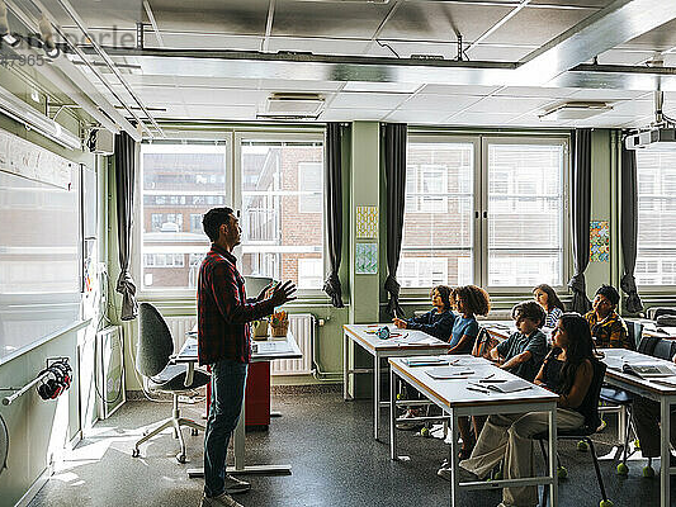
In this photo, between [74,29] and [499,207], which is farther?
[499,207]

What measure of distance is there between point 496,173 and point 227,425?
15.9 feet

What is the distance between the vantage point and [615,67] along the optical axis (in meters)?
4.56

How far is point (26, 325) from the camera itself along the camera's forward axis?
4.21 meters

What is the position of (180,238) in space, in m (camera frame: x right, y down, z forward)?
(-1.61, -0.15, 7.48)

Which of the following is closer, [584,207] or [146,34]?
[146,34]

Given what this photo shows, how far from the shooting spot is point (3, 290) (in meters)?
3.84

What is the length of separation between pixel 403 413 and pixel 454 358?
170cm

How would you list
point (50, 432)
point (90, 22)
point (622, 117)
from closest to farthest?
point (90, 22), point (50, 432), point (622, 117)

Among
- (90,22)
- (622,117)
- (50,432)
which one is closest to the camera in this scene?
(90,22)

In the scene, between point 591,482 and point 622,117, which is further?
point 622,117

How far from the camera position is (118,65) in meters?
4.07

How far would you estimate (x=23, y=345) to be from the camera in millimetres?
4147

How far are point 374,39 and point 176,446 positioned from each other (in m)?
3.35

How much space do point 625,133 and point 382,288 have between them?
318 cm

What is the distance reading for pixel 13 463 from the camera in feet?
13.5

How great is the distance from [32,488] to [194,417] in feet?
6.96

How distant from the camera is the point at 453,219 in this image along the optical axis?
791 cm

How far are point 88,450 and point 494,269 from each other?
15.0 feet

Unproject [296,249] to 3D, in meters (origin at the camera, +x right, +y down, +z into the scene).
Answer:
(-0.44, -0.05, 7.68)

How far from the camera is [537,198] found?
8.08m

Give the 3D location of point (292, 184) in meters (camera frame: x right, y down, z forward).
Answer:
(-0.48, -0.72, 7.68)

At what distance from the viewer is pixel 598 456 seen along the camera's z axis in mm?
5299
